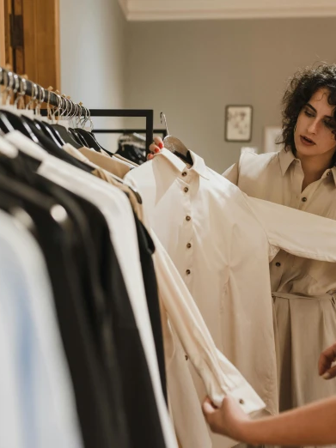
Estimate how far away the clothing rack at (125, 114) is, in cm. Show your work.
Edge pixels: (93, 130), (153, 130)
True size ≈ 18.3 cm
Size in the image = 153 - 93 = 60 px
Focal length ≈ 510 px
Distance from the camera = focal length × true size / size in the image = 510 × 18.3 / 60 = 155.6 cm
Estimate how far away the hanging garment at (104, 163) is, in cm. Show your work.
Edge pixels: (80, 147), (127, 173)
True size ≈ 9.8 cm
Size in the image = √((127 - 80)² + (173 - 147)²) = 54 px
Distance from the camera = focal length × true size / size in the image = 510 × 9.8 / 54 = 92.6 cm
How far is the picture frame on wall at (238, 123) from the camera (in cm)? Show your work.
Edge pixels: (238, 104), (238, 142)
True size ≈ 26.8 cm
Size in the image = 142 - 104 = 38 px
Distance from the camera = focal length × true size / size in the image = 510 × 26.8 / 38 = 359.7 cm
